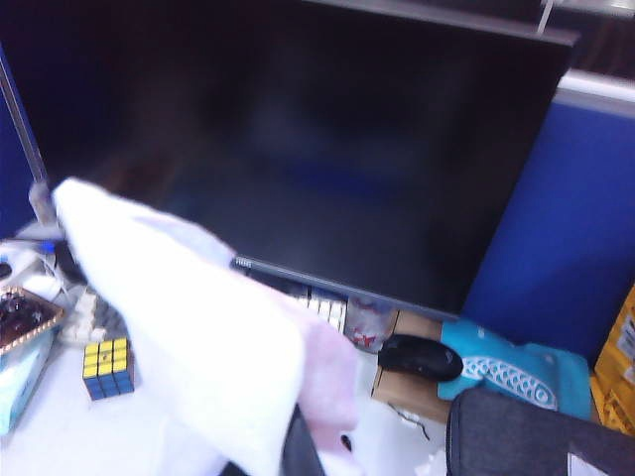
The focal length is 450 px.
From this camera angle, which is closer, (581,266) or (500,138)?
(500,138)

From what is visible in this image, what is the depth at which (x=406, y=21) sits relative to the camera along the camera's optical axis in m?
0.401

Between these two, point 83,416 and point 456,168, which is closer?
point 456,168

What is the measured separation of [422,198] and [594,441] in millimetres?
377

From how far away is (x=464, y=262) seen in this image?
21.27 inches

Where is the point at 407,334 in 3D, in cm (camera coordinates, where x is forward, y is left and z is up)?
(71.8, -13.4, -15.6)

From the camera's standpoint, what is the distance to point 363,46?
0.424 metres

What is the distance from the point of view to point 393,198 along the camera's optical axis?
517 millimetres

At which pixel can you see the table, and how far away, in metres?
(60, 436), 0.616 metres

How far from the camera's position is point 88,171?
64.4 centimetres

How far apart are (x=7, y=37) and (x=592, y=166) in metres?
0.734

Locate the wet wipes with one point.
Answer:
(199, 337)

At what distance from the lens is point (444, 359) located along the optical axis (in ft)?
2.177

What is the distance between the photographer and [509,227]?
641 mm

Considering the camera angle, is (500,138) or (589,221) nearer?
(500,138)

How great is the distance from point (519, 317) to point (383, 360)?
23.4cm

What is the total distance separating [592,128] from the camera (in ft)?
1.729

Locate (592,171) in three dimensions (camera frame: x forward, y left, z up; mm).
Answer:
(557, -331, 80)

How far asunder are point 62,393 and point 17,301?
16.8 cm
